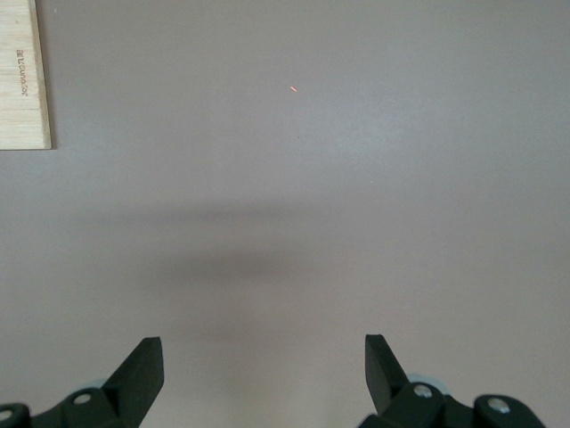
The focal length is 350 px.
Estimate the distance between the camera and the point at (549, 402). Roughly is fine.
about 61 cm
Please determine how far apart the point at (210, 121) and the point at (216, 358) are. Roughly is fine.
about 42 cm
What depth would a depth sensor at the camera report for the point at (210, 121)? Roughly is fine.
about 56 cm
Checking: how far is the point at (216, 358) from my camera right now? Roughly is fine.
about 62 cm
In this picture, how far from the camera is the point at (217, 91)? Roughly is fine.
about 56 cm
